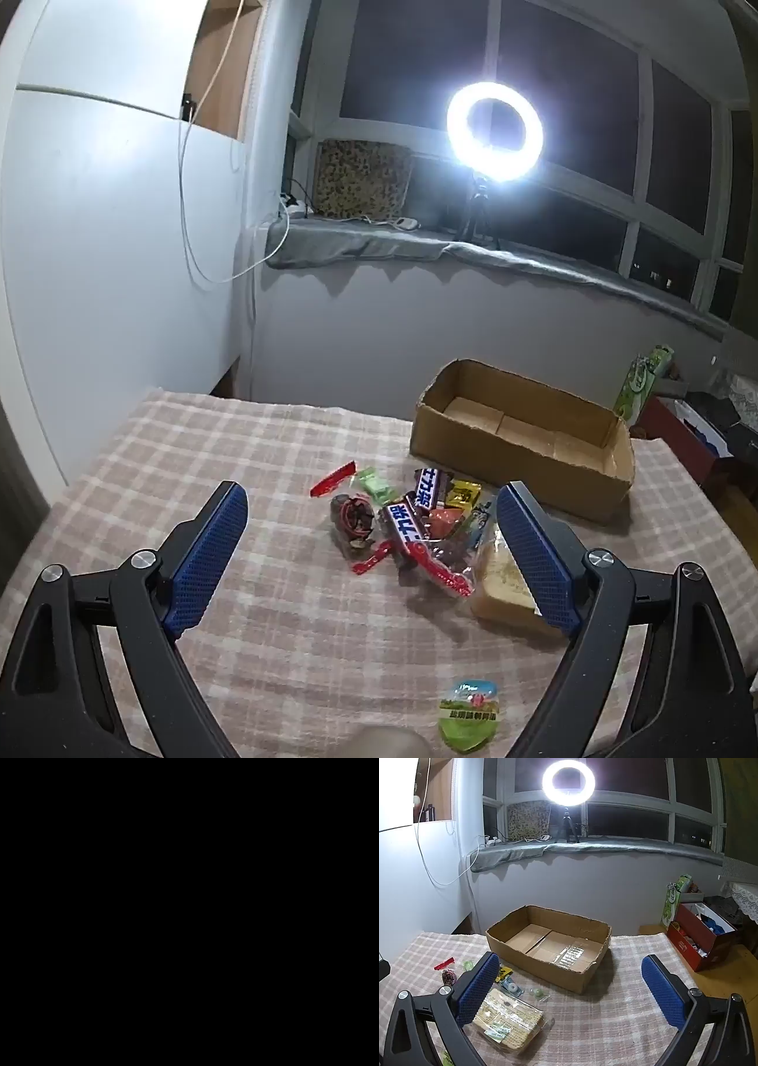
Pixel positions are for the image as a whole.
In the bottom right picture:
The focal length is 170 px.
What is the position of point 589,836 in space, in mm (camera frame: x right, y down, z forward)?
(180, -644, 1377)

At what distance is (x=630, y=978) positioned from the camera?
0.319 m

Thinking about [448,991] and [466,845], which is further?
[466,845]

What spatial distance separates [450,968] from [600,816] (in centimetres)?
150.0

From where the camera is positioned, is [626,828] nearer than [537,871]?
No

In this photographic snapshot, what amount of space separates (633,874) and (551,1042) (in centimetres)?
78.5

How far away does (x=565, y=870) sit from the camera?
2.592ft

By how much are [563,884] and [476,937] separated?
0.487m

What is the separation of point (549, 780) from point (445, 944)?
0.846 meters

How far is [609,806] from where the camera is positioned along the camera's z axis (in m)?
1.280

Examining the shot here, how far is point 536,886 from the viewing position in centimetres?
82.3

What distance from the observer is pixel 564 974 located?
279mm

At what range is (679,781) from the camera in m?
1.081

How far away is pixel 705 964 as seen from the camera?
551 mm

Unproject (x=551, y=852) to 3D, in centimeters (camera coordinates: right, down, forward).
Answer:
(-7.8, -27.3, 75.4)

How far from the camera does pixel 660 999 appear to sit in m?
0.078

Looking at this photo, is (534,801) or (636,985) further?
(534,801)
